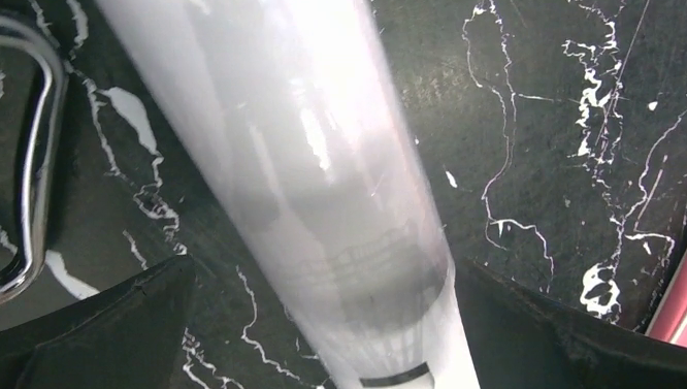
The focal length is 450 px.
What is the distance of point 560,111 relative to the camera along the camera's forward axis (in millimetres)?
203

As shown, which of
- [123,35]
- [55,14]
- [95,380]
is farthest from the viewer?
[55,14]

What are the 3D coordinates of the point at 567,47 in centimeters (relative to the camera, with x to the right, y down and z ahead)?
(9.3, -6.1, 19.0)

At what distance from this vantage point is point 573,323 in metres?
0.090

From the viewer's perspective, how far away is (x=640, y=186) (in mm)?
234

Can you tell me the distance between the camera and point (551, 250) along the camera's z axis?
0.786 feet

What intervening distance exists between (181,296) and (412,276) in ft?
0.238

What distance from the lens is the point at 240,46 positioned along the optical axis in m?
0.105

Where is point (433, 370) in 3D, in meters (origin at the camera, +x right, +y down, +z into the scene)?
(0.033, 0.064, 0.161)

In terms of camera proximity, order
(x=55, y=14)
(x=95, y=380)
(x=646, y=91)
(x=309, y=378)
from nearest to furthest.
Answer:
(x=95, y=380)
(x=55, y=14)
(x=646, y=91)
(x=309, y=378)

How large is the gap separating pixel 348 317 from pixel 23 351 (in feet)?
0.305

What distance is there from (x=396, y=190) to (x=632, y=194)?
171 mm

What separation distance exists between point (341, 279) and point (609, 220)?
176 mm

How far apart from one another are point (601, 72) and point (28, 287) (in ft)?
0.822

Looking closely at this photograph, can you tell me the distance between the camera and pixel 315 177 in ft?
0.395

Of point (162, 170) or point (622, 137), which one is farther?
point (622, 137)

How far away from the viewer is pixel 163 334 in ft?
0.398

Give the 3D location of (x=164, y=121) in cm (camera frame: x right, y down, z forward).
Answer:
(-6.6, -2.7, 16.3)

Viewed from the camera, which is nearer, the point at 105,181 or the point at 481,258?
the point at 105,181

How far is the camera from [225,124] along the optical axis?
11.4 centimetres

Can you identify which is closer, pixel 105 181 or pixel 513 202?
pixel 105 181

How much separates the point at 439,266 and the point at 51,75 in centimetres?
13.7

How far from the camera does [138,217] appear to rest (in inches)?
6.92
